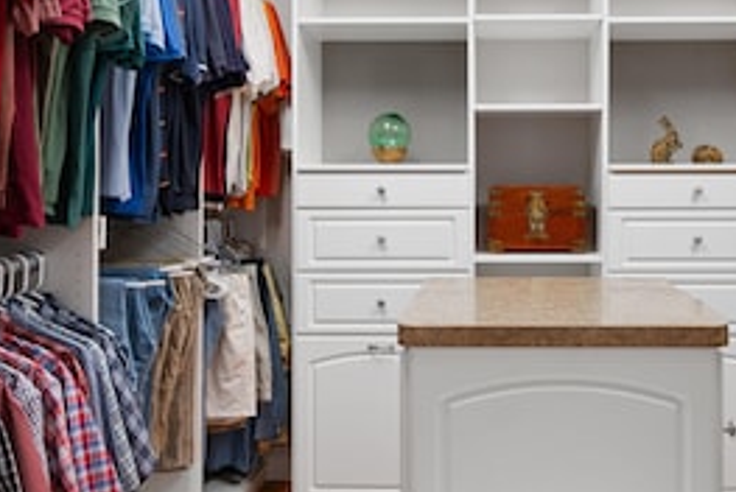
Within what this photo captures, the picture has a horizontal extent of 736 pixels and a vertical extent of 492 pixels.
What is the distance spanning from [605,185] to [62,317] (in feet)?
6.16

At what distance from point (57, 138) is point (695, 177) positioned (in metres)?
2.18

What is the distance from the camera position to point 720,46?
385cm

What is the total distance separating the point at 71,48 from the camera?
2.09 meters

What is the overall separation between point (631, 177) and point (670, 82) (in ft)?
2.21

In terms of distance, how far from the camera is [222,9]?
9.79ft

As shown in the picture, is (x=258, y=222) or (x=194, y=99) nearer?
(x=194, y=99)

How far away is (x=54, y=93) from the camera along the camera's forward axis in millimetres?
2037

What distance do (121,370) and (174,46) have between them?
0.78 metres

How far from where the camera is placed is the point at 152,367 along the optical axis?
2911 millimetres

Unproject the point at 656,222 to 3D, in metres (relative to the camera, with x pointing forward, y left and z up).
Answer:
(3.42, -0.99, 0.08)

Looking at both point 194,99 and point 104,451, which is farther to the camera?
point 194,99

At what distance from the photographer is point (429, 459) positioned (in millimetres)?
1683

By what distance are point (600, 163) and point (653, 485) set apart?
1993mm

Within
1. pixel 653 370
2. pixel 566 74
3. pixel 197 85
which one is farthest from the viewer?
pixel 566 74

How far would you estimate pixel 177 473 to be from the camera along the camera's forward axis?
3.24 metres

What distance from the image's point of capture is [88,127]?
215 cm

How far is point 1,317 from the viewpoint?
2163mm

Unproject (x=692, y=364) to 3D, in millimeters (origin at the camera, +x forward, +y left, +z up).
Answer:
(1622, -523, -191)

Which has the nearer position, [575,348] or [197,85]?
[575,348]

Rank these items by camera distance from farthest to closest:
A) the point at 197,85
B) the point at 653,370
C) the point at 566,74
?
the point at 566,74 > the point at 197,85 > the point at 653,370

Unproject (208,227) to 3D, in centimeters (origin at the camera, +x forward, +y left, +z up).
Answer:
(369, 55, 7)

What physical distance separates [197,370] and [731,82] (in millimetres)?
2280
